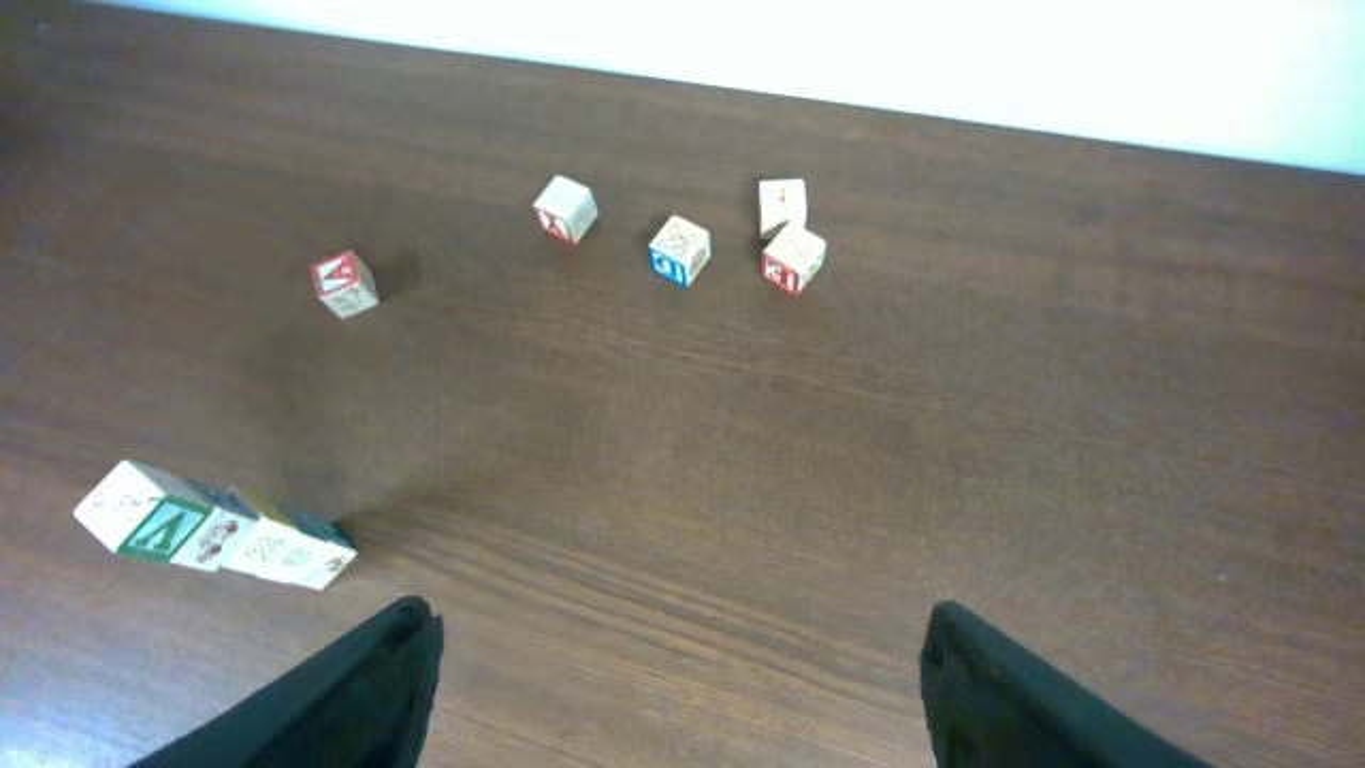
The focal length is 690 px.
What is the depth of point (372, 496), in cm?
44.3
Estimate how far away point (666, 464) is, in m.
0.437
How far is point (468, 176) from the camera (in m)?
0.547
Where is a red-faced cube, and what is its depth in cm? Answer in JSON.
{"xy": [794, 254], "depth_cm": 45.6}
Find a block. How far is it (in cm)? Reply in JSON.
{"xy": [566, 205], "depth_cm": 48.8}
